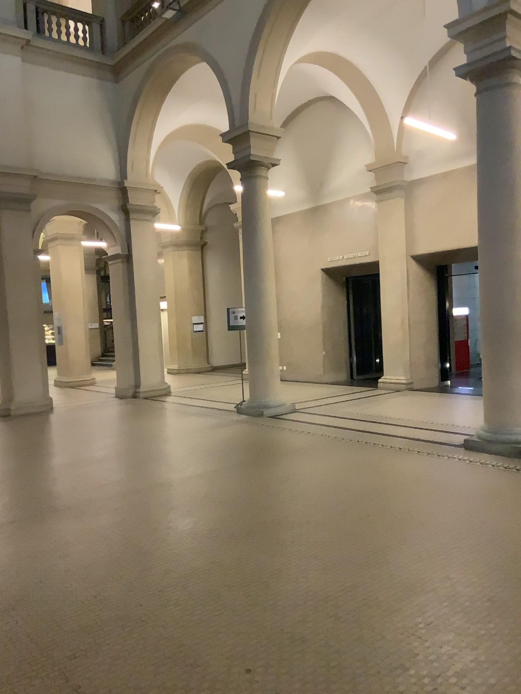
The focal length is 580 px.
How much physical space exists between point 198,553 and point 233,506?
35.6 inches

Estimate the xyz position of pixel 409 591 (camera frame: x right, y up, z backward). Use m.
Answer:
(0.84, -1.41, -3.21)

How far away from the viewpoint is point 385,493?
15.9 feet

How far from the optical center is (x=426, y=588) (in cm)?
323

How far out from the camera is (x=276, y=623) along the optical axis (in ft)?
9.67

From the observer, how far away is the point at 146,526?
173 inches

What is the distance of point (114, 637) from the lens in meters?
2.89

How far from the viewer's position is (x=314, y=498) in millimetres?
4828

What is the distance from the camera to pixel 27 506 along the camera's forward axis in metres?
4.87

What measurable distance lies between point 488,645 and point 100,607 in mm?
2014

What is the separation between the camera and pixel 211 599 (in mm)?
3225

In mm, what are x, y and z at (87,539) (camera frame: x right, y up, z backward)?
(-1247, -1448, -4160)

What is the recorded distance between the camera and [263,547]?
3904 mm

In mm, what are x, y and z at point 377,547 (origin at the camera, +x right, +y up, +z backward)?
(780, -1380, -3811)
